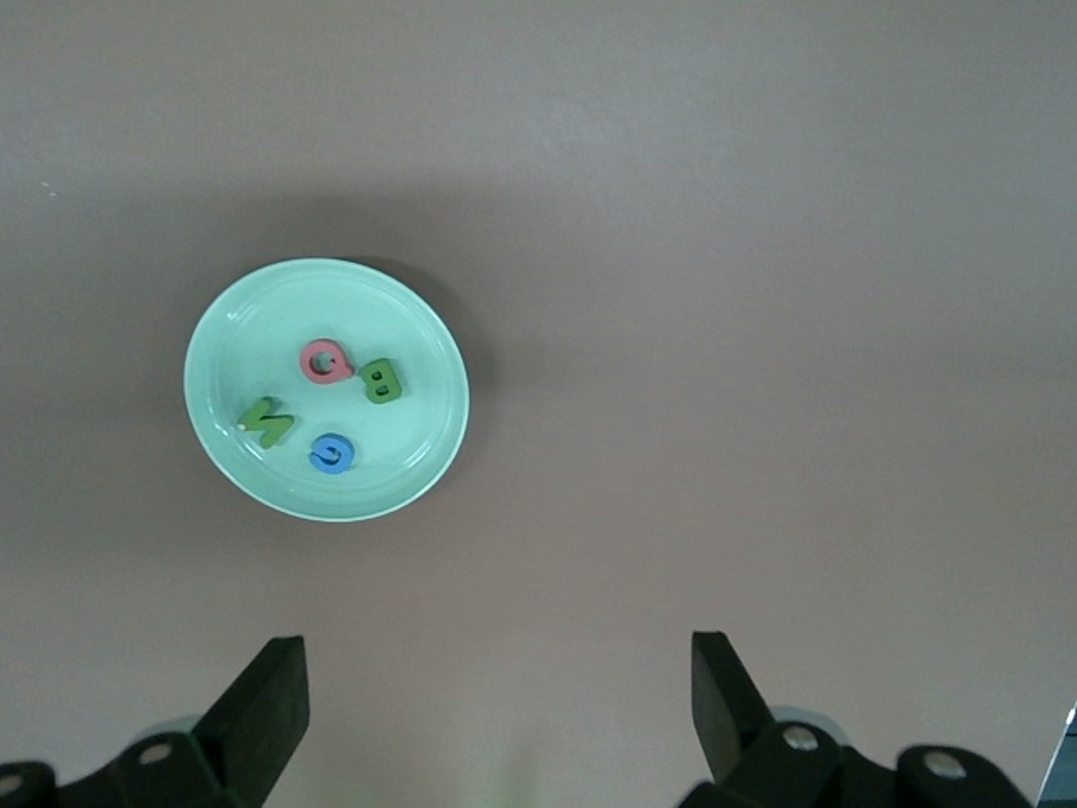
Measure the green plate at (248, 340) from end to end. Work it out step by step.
Real size ≈ 19.8 cm
Endpoints: (185, 390), (468, 390)
Apparent size = 468 - 185 = 283 px
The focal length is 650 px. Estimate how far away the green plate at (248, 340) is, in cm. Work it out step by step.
Distance = focal length * real size / apparent size = 650 * 19.8 / 283 = 45.5 cm
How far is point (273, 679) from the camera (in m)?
0.130
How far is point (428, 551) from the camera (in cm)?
53.9
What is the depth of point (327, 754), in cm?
60.7
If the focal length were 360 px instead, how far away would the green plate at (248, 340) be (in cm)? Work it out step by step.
Distance = focal length * real size / apparent size = 360 * 19.8 / 283 = 25.2 cm
